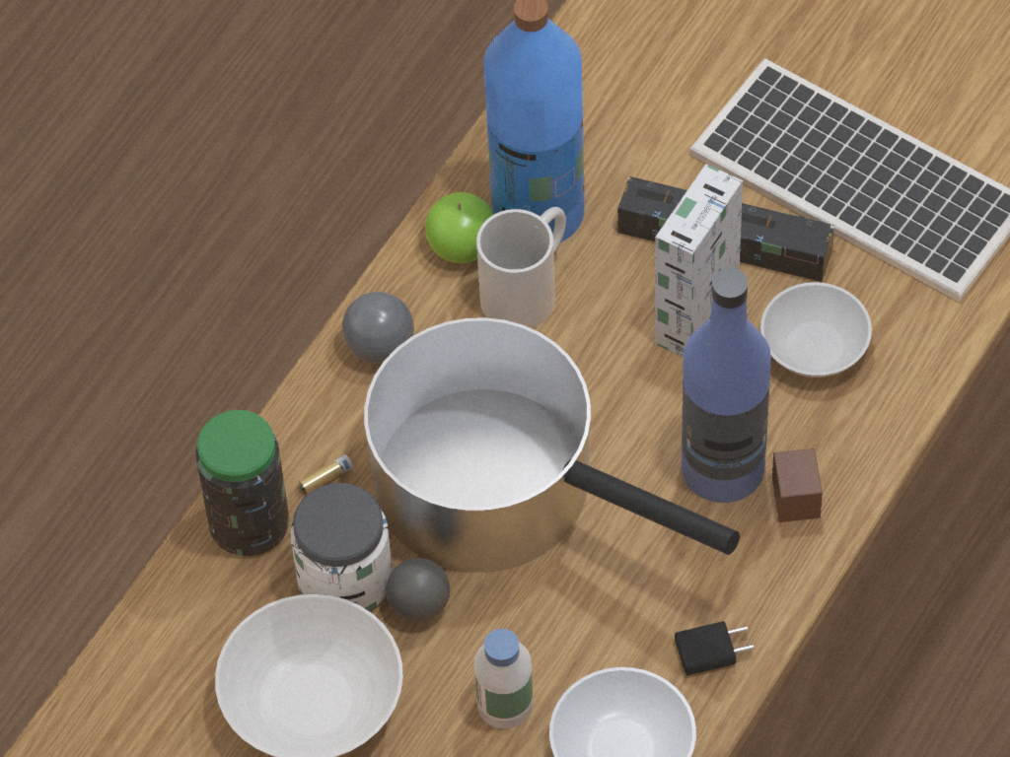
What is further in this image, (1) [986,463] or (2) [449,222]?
(1) [986,463]

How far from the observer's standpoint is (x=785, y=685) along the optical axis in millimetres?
4339

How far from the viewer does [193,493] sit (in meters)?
4.496

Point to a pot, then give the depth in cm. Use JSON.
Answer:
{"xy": [494, 448], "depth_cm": 352.7}

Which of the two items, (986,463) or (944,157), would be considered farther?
(986,463)

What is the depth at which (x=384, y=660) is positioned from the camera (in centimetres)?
338.6

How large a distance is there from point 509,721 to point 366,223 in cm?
142.2

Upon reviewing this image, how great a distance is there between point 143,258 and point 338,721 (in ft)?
4.579

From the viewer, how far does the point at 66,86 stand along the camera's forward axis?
4816 mm

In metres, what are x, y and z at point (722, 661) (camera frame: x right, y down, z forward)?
(0.190, 0.248, 3.392)

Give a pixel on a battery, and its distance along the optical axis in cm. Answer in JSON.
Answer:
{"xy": [325, 474], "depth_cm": 350.7}

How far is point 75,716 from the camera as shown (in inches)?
133.76

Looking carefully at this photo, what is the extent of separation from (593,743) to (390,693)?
182 millimetres

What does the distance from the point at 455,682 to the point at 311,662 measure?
0.128m

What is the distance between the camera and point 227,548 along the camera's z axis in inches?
136.62

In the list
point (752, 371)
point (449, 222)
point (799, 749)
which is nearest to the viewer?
point (752, 371)

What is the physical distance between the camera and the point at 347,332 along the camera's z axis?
3.548 meters

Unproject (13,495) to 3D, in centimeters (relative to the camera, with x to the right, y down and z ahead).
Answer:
(-57.1, 13.6, 450.1)

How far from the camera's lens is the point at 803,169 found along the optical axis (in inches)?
144.55
